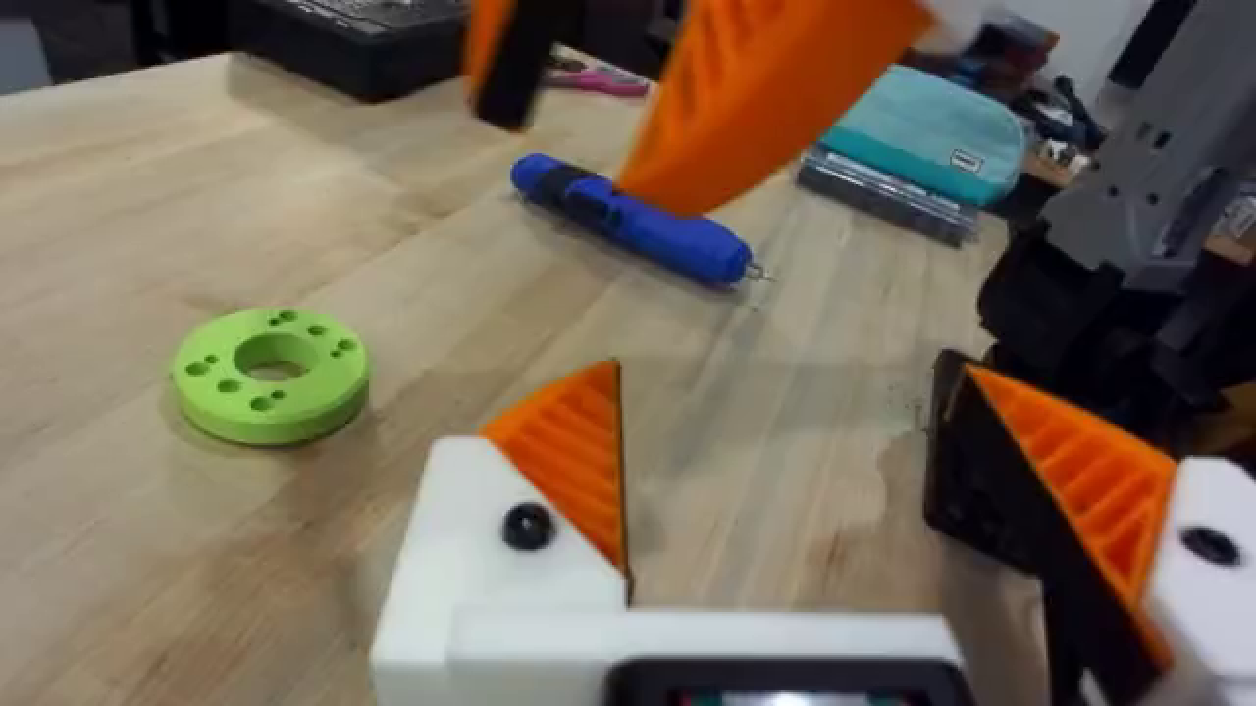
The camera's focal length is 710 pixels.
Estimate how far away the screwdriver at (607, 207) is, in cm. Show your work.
Physical size ≈ 22.6 cm
Endpoints: (515, 166), (766, 278)
Size in the image = √((766 - 515)² + (278 - 166)²) = 275 px
Distance from the camera = focal length · physical size / size in the image = 710 · 22.6 / 275 = 58.3 cm
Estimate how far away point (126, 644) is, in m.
0.257
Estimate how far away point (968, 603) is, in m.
0.373
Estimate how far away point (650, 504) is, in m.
0.370
